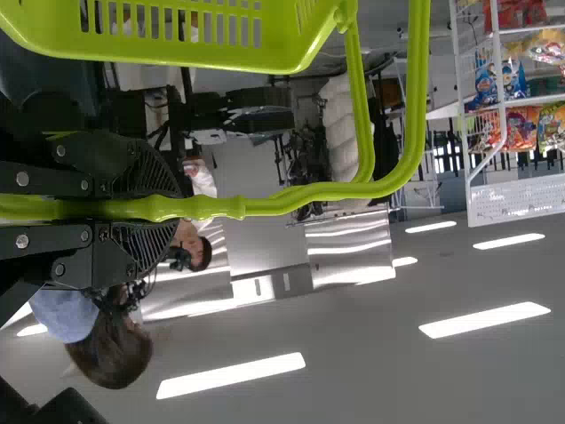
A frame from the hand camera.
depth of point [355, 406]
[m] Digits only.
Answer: 2.418
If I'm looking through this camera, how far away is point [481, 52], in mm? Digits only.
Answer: 1498
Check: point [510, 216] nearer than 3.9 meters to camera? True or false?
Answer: true
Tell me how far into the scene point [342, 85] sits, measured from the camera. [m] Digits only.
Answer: 3.283
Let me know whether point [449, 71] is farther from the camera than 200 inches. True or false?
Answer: false
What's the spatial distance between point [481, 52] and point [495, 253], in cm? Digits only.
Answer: 474.7
